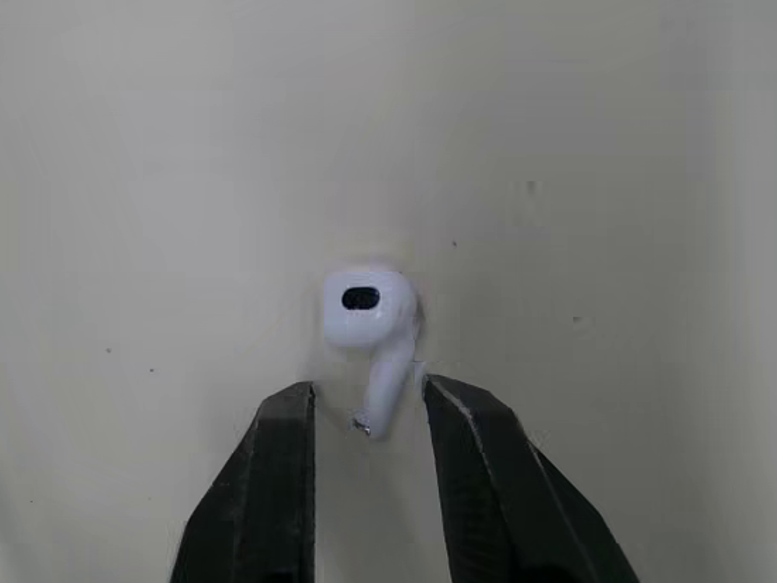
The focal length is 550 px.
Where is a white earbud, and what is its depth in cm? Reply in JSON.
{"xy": [370, 303], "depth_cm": 9.7}
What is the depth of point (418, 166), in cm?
9.6
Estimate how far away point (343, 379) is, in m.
0.10
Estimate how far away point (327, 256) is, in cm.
9.9
